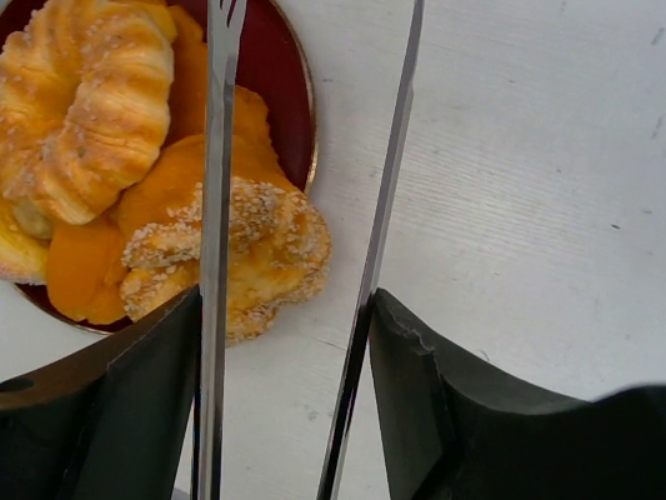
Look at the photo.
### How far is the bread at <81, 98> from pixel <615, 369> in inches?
14.8

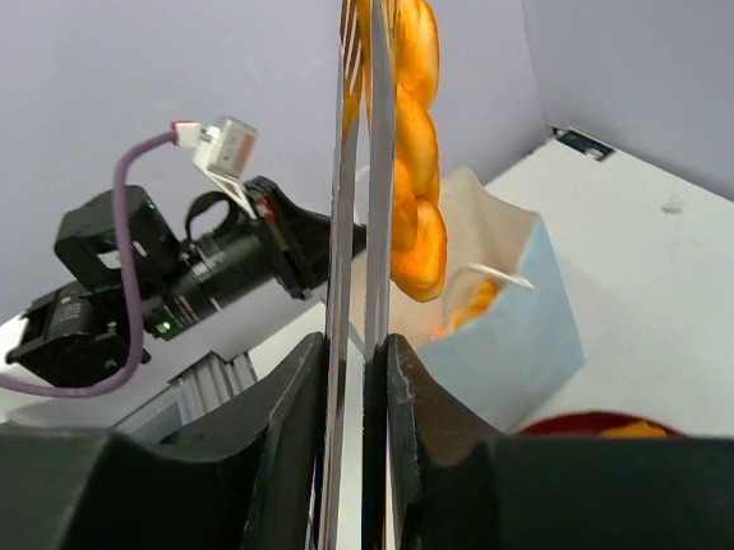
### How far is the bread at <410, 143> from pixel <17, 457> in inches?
5.7

